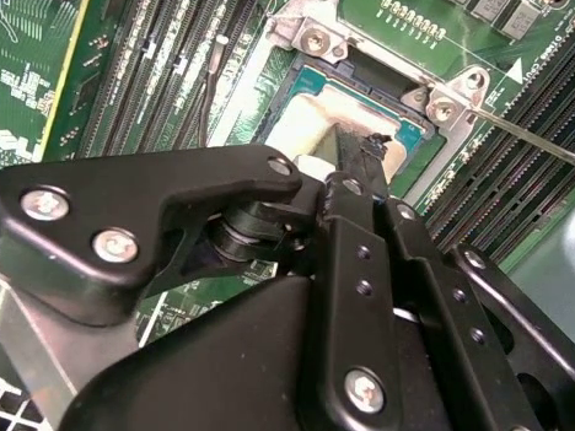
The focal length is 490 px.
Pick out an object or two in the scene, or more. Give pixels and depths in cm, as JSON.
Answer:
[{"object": "cpu", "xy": [313, 125], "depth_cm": 15.4}, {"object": "lever", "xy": [562, 156], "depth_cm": 10.9}]

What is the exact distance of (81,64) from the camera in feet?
0.43

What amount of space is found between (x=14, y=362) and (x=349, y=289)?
0.05m

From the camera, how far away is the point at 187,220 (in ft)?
0.30

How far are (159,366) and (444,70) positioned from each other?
126 mm

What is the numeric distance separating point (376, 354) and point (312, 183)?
0.06m

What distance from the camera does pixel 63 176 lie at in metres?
0.08

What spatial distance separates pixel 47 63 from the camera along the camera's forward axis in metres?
0.16

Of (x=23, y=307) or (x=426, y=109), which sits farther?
(x=426, y=109)

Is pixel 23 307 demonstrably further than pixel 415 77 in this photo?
No

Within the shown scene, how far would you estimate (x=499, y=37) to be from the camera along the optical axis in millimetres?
141

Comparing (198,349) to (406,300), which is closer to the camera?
(198,349)

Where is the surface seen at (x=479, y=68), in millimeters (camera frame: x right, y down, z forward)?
(60, -46, 146)

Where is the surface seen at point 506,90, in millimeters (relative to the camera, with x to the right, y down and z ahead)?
(71, -40, 150)

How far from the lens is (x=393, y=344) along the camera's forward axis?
0.241 feet

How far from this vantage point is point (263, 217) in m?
0.10

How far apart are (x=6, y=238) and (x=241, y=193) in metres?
0.04

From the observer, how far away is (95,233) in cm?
6.9
